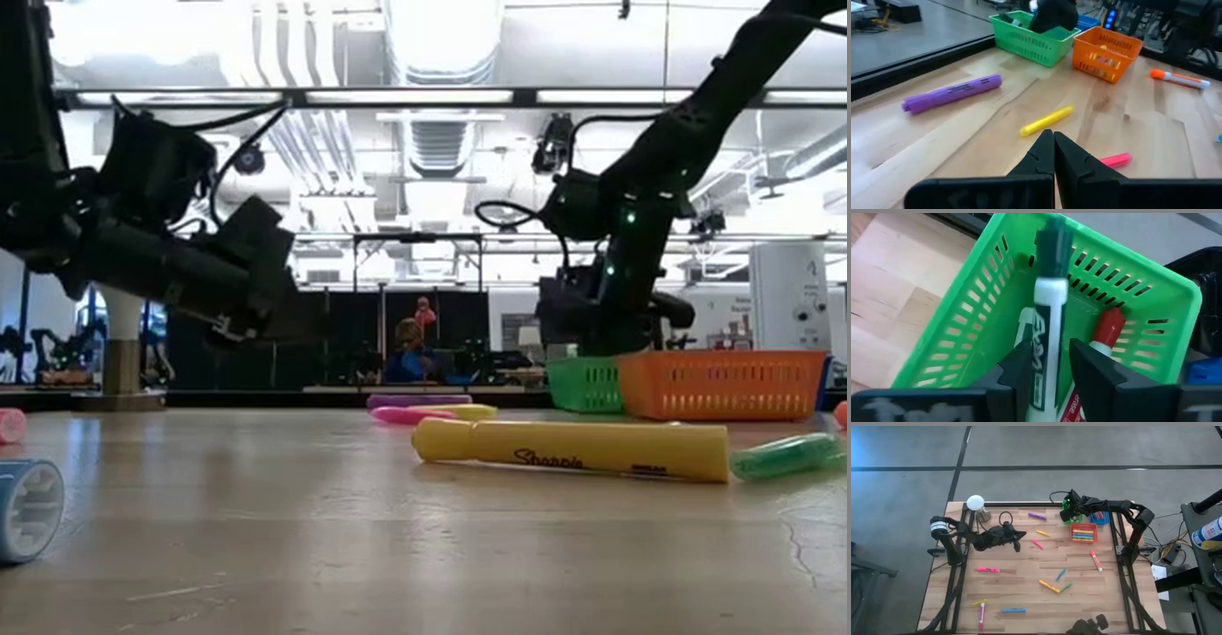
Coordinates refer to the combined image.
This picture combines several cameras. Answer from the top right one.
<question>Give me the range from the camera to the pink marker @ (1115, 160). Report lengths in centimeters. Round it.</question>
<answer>about 19 cm</answer>
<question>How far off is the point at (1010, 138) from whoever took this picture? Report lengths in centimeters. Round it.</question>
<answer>about 20 cm</answer>
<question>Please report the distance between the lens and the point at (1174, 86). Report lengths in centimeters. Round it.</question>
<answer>about 38 cm</answer>
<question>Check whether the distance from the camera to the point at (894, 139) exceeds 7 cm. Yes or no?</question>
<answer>yes</answer>
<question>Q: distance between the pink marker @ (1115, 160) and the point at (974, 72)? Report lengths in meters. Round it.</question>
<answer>about 0.23 m</answer>
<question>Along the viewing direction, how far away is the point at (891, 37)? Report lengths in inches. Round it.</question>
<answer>about 83 in</answer>
